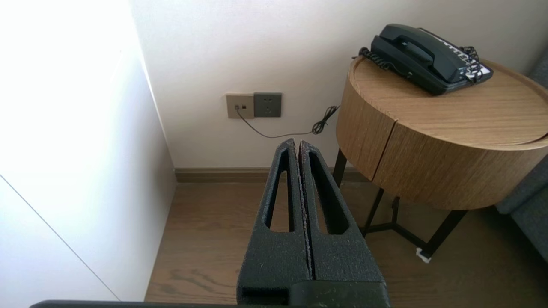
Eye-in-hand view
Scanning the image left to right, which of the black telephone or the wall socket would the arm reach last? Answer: The black telephone
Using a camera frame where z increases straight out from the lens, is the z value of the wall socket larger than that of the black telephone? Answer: Yes
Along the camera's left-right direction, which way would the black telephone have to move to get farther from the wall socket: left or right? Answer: Right
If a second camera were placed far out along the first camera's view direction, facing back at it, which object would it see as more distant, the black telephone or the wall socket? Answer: The black telephone
